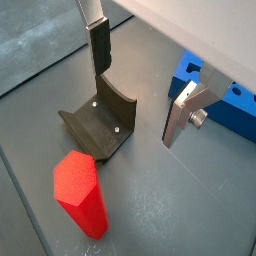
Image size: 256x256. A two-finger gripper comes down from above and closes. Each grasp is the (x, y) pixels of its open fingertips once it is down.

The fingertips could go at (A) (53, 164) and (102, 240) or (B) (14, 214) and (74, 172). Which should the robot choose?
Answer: A

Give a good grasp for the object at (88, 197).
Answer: [[53, 217], [106, 169]]

